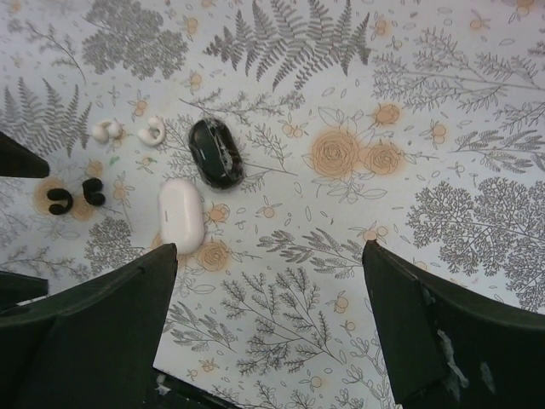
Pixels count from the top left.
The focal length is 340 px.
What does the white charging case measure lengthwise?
Tip to tip, the white charging case measures about 0.067 m.

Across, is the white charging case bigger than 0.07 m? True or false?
false

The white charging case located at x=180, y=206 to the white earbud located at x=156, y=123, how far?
The distance from the white charging case located at x=180, y=206 to the white earbud located at x=156, y=123 is 0.089 m.

